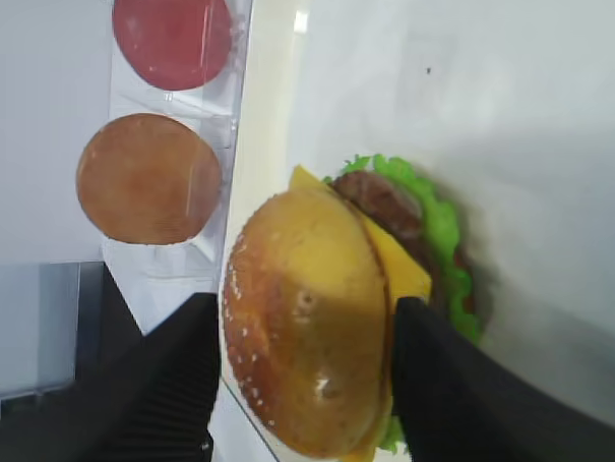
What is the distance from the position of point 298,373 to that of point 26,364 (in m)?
1.418

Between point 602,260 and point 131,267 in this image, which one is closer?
point 602,260

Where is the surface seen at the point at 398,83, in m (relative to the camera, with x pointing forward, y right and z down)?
(0.209, 0.039, -0.062)

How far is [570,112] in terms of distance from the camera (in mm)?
148

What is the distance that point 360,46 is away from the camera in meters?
0.229

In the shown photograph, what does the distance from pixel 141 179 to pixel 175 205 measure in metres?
0.030

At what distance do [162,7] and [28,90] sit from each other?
47.7 centimetres

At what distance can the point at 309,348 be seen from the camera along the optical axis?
146 millimetres

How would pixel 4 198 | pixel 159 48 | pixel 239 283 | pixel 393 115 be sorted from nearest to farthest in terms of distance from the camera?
1. pixel 239 283
2. pixel 393 115
3. pixel 159 48
4. pixel 4 198

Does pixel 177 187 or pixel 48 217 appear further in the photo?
pixel 48 217

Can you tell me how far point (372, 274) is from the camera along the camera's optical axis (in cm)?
14.7

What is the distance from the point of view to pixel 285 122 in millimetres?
289

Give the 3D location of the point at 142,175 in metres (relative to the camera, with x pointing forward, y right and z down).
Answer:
(0.346, -0.114, -0.039)

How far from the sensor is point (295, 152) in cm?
28.1

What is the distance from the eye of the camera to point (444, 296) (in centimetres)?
15.7

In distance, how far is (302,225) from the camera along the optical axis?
0.520 feet

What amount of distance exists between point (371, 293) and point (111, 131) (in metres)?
0.256
